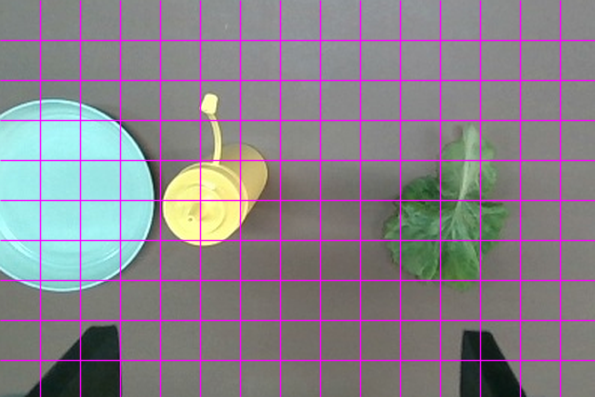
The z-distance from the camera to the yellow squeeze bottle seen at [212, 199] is 44 cm.
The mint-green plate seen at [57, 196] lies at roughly 61 cm from the camera.
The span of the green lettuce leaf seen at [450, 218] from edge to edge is 11 cm.
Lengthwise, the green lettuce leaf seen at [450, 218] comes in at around 16 cm.
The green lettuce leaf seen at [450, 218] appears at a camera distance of 60 cm.
